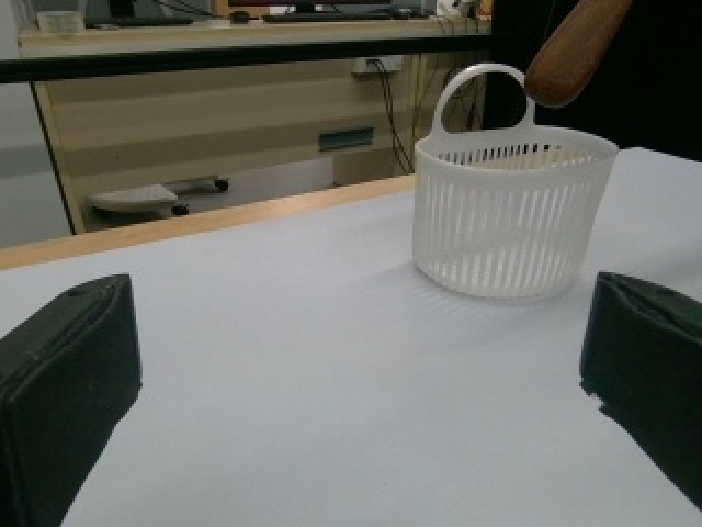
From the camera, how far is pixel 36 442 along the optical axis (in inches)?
2.27

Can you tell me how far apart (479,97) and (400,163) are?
0.347 meters

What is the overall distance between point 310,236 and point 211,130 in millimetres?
1107

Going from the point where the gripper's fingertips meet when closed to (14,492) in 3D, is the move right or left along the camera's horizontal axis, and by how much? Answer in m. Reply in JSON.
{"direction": "left", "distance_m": 0.040}

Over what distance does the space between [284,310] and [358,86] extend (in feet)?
4.523

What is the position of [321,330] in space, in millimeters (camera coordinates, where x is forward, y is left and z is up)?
(300, 19, -42)

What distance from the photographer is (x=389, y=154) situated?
5.835 ft

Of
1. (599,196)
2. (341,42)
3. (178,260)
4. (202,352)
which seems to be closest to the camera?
(202,352)

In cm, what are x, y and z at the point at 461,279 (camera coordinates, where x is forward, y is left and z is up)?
(33.1, -7.4, -1.1)

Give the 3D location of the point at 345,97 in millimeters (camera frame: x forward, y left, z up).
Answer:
(1551, 21, 538)

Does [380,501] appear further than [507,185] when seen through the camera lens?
No

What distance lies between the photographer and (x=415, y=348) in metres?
0.288

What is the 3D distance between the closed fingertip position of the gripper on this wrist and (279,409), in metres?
0.147

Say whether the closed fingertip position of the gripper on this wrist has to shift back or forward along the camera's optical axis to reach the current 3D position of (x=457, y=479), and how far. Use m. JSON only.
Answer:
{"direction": "forward", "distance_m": 0.095}

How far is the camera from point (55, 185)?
1.198 m

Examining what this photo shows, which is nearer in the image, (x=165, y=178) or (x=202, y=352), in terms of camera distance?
(x=202, y=352)

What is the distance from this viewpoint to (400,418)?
23.9 cm

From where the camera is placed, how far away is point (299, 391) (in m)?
0.252

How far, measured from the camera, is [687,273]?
14.87 inches

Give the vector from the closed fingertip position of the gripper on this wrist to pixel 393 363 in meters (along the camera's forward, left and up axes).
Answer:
(0.161, -0.025, -0.049)

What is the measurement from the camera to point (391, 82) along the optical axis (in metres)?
1.604

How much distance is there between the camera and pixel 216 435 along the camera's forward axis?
223mm

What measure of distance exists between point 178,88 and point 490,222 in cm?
122.3

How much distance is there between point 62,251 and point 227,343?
0.795 feet

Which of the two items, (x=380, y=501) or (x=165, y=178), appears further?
(x=165, y=178)

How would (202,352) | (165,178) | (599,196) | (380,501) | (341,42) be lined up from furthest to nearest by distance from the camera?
(165,178), (341,42), (599,196), (202,352), (380,501)

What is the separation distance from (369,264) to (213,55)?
844 millimetres
